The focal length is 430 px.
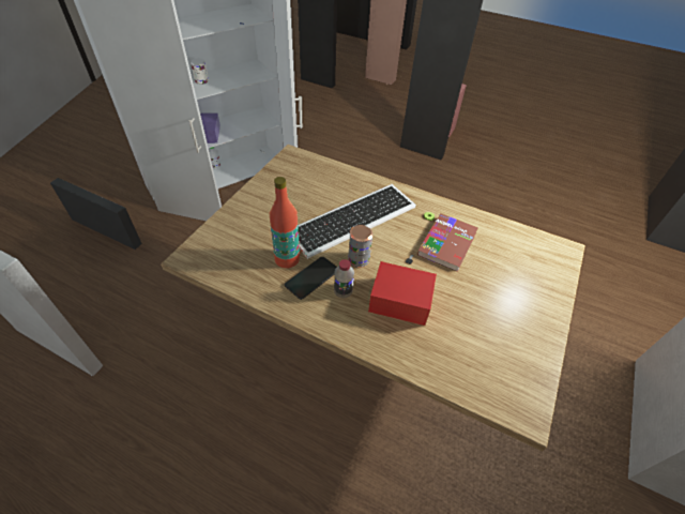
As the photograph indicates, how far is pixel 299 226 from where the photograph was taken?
1.39 meters

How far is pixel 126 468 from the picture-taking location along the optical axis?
1597 millimetres

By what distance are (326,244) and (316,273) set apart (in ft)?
0.38

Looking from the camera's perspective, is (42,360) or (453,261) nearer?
(453,261)

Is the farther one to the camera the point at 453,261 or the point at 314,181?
the point at 314,181

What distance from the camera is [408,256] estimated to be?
1.34 metres

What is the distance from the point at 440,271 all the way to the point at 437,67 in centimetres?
168.1

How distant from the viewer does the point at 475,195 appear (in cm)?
269.4

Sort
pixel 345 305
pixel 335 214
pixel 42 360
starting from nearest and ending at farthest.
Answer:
pixel 345 305, pixel 335 214, pixel 42 360

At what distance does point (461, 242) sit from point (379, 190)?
13.87 inches

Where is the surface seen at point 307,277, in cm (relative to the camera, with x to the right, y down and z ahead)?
(-10.1, 6.1, 126.3)

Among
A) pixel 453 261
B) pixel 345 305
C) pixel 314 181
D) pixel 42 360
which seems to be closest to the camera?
pixel 345 305

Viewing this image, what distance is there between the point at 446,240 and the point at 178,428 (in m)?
1.26

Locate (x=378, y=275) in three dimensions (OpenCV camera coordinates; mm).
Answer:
(98, 51, 1188)

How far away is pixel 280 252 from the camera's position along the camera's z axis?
4.078 ft

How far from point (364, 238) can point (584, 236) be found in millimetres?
1842

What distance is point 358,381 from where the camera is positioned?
6.082ft

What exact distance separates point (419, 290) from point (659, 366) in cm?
125.8

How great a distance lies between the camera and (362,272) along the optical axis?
4.246 ft

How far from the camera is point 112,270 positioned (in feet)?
7.23

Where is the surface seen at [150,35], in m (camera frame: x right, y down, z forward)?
(-0.757, -0.870, 1.707)

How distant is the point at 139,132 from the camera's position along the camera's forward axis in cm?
209.3

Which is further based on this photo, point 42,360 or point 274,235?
point 42,360
